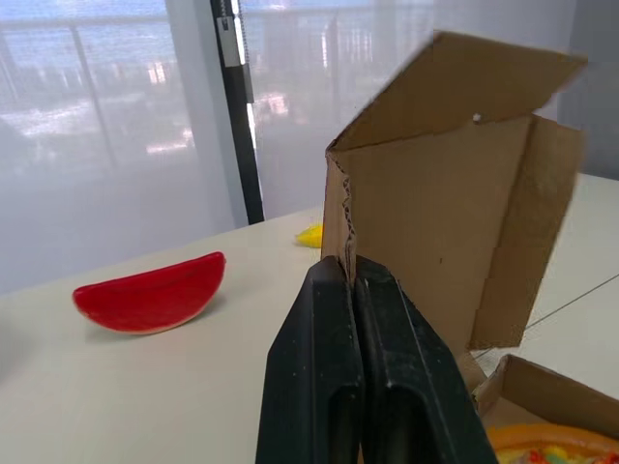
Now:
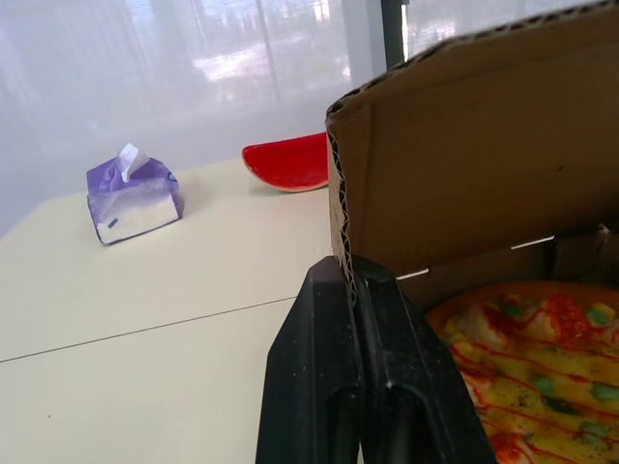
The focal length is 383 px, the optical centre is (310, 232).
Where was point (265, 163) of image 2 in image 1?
[106, 306]
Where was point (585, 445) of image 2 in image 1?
out of view
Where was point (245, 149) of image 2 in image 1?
[78, 290]
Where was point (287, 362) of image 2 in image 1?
on the gripper
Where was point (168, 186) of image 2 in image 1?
out of view
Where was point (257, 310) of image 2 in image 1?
out of view
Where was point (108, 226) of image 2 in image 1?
out of view
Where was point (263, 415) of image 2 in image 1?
on the gripper
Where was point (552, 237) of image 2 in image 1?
hidden
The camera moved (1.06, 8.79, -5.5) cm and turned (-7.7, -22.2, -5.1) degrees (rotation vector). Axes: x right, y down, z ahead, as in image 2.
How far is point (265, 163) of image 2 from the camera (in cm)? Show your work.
Match in image 1: (106, 306)
Lens distortion: small
Corrected for the turn = (106, 306) rotated by (7.7, 22.2, 5.1) degrees = (270, 238)
Disparity in y = 238 - 163 = 75 px
Pixels from centre = 238 - 232 = 6 px
Depth = (focal length * move down - pixels from centre * move ahead) / disparity = (383 * 8.79 - 6 * (-5.5)) / 75 = (3366.57 - (-33)) / 75 = 3399.57 / 75 = 45.3 cm
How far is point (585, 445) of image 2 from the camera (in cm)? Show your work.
Match in image 1: out of view, so can't triangulate
Depth by eye: about 16.5 cm
